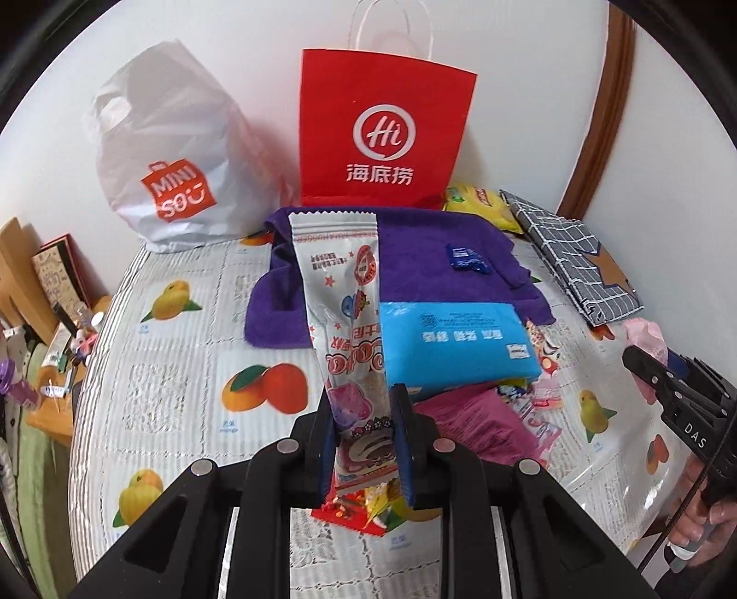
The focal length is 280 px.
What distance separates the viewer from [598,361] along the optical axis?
11.89 inches

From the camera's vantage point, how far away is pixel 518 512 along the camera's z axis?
54 mm

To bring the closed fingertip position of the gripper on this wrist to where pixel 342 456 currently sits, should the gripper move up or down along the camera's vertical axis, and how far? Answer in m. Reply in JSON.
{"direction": "down", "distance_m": 0.022}

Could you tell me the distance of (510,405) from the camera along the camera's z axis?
193 mm

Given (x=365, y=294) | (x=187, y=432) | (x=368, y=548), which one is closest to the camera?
(x=365, y=294)

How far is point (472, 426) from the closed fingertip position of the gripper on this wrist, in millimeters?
109

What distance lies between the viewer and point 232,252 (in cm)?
35.7

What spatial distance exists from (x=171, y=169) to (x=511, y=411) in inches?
17.04

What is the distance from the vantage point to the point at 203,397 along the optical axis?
0.23 metres

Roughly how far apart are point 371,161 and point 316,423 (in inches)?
14.41

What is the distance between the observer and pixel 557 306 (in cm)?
36.3

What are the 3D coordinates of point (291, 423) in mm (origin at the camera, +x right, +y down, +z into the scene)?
(-62, 89, 228)

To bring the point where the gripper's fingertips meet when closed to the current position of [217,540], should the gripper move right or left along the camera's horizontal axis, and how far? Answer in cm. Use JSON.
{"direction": "left", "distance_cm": 3.8}

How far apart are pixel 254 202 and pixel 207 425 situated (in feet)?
0.94

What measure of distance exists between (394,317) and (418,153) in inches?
10.32

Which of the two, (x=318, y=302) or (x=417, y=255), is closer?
(x=318, y=302)

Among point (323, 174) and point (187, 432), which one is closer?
point (187, 432)

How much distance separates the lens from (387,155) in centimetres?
34.5

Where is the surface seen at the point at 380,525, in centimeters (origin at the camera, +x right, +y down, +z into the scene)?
(1.2, 15.1, 16.8)

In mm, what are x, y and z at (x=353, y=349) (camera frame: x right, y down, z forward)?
(-3, 10, 95)

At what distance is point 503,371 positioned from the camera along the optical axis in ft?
0.71

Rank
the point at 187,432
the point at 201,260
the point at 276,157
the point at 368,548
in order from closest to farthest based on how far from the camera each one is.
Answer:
1. the point at 368,548
2. the point at 187,432
3. the point at 201,260
4. the point at 276,157

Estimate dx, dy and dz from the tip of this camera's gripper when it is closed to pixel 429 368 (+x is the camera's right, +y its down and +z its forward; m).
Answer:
(0.050, 0.002, 0.080)

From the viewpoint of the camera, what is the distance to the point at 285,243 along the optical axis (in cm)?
34.7

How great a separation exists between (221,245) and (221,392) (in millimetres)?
234

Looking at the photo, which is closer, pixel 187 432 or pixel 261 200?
pixel 187 432
